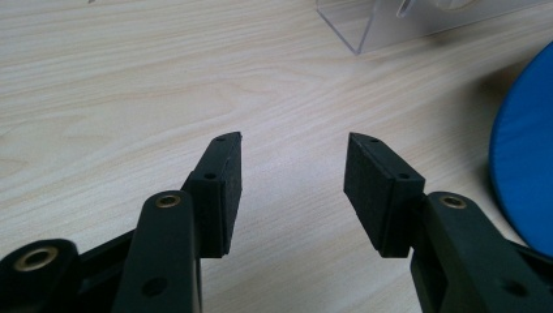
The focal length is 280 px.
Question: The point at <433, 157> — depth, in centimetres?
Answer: 17.7

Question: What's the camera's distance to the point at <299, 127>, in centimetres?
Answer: 17.8

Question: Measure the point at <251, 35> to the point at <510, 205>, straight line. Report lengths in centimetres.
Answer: 20.3

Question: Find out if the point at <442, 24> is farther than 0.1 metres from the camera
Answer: Yes.

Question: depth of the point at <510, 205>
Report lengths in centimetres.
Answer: 15.4

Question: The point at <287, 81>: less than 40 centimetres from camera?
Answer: Yes.

